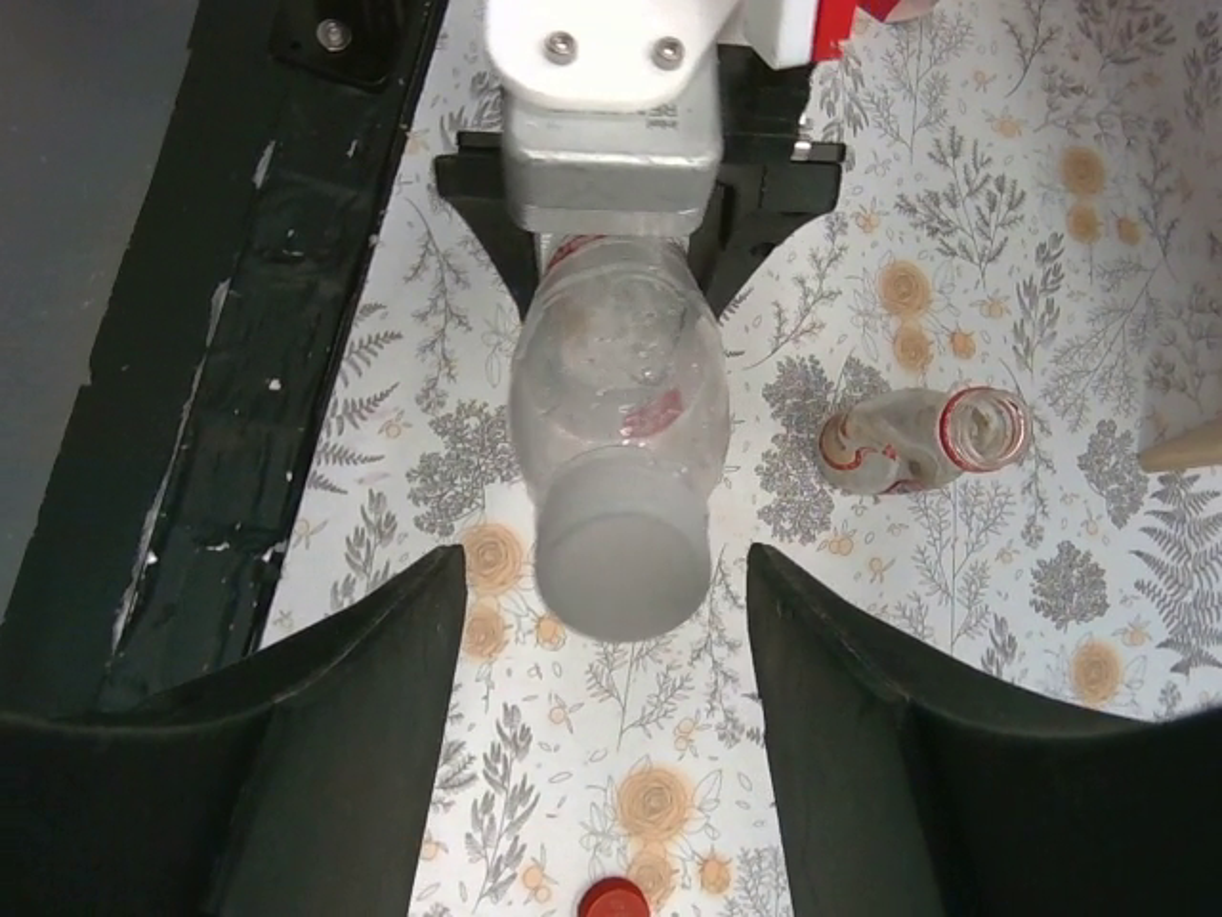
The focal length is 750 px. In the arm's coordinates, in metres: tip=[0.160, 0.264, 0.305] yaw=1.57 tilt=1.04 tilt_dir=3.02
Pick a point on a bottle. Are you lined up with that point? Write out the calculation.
Bottle: pixel (905, 440)
Spot straight below the gripper: (604, 563)
Gap right in the image ~ 0.196 m
Gap up in the image ~ 0.069 m
Image right, in the arm's axes = (cos(yaw), sin(yaw)) = (cos(1.57), sin(1.57)) = (0.001, 1.000)
Image up, in the arm's axes = (-sin(yaw), cos(yaw)) = (-1.000, 0.001)
Move = gap right * image right + gap up * image up = 0.196 * (0.001, 1.000) + 0.069 * (-1.000, 0.001) = (-0.069, 0.196) m
New position = tip + move = (0.160, 0.264) + (-0.069, 0.196) = (0.091, 0.460) m
Length of the move = sqrt((-0.069)**2 + 0.196**2) = 0.208 m
Lined up (within 0.02 m)? 0.208 >= 0.02, so no
